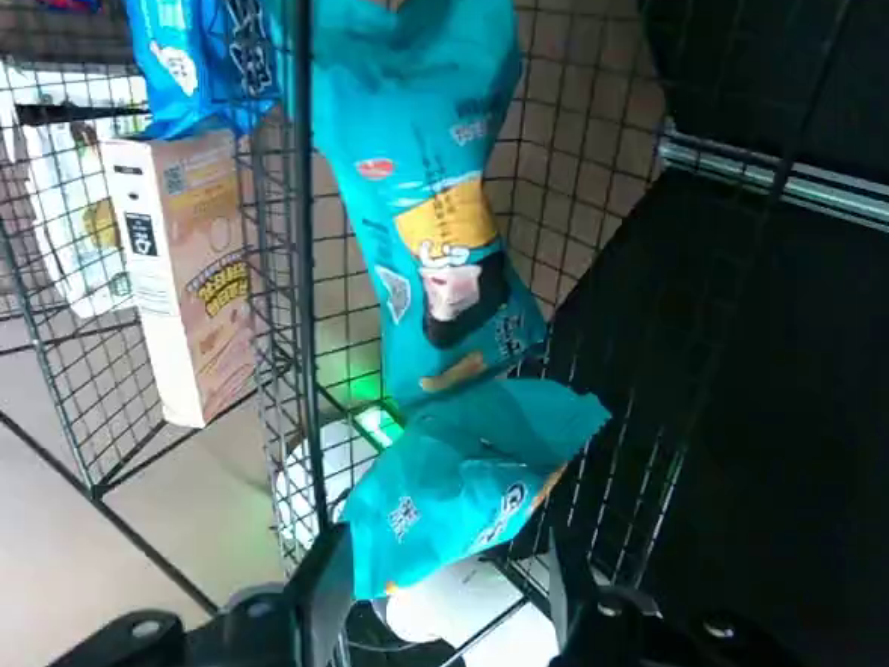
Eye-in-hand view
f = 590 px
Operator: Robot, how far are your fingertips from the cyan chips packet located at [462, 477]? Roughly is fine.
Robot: 2 centimetres
